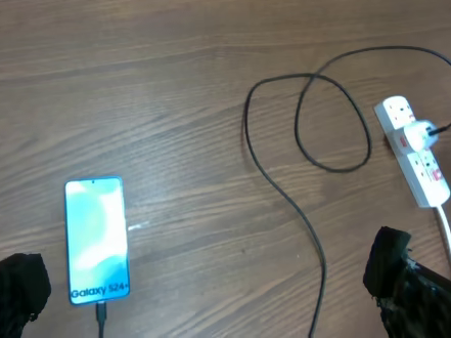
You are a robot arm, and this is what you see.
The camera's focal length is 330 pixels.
Q1. Quick one: tapping the phone at x=96, y=228 to move it nearer the socket at x=418, y=165. right or left side, as seen in the image?
A1. left

Q2. Laying a cloth over one half of the frame, left or right, which half leaves the socket at x=418, y=165 uncovered?
A2. left

Q3. Rejecting the object shown higher in the frame, which of the phone at x=96, y=228 or the socket at x=418, y=165 would be chosen?
A3. the phone

Q4. Cropping away the half of the image with the phone at x=96, y=228, which half would be kept, left or right?
A4. right

